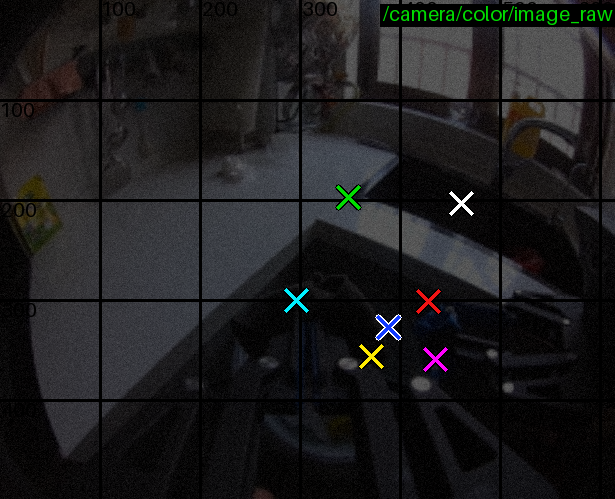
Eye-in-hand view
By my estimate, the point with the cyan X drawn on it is five inches from the camera.
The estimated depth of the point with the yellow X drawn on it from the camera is four inches.
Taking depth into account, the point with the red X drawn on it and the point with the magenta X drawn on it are eight inches apart.
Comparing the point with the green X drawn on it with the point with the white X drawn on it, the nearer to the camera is the point with the green X drawn on it.
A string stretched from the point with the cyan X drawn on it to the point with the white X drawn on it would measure twenty-eight inches.
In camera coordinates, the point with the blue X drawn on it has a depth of fourteen inches.
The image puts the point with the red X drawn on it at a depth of thirteen inches.
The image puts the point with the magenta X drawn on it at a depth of five inches.
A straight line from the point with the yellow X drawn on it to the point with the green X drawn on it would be fourteen inches long.
